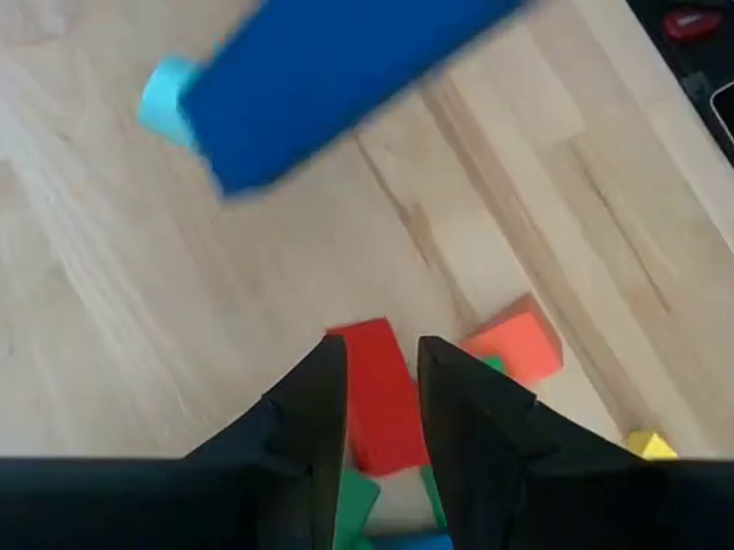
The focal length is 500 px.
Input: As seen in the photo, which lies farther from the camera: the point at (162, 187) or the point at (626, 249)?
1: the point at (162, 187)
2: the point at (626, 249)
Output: 2
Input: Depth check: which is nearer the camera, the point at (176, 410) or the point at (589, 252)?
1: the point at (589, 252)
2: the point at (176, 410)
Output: 2
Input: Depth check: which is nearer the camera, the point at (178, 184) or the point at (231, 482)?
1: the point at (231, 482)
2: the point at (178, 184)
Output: 1
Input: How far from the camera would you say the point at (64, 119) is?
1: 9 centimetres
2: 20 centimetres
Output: 2
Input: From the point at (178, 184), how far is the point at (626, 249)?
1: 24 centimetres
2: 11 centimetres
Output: 1
